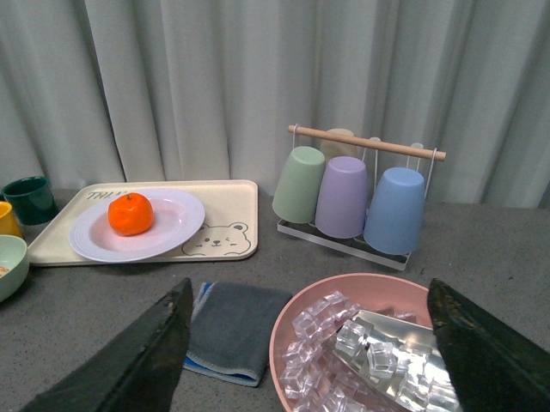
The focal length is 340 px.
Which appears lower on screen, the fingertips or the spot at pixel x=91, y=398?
The spot at pixel x=91, y=398.
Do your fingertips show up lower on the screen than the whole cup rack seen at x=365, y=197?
Yes.
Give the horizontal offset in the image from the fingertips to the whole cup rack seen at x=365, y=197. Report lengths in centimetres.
Right by 12.3 centimetres.
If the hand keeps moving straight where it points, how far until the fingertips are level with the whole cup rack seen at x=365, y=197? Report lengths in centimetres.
36.8 centimetres.
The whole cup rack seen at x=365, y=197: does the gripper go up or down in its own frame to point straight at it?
Down.
